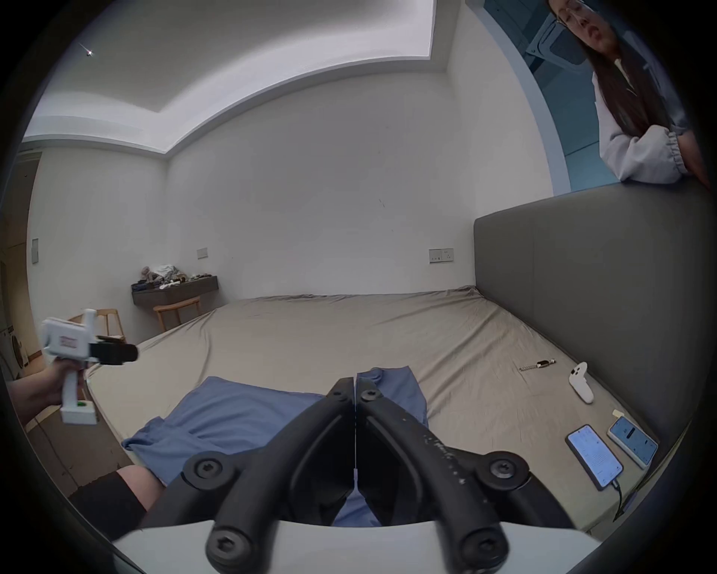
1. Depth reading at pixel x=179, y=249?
183 centimetres
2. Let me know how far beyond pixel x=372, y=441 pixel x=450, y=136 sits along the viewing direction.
114 centimetres
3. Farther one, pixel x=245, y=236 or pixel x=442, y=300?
pixel x=245, y=236
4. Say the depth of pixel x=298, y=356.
71 centimetres
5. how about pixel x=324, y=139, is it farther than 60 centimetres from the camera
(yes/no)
yes
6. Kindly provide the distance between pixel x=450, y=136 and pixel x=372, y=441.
177 centimetres
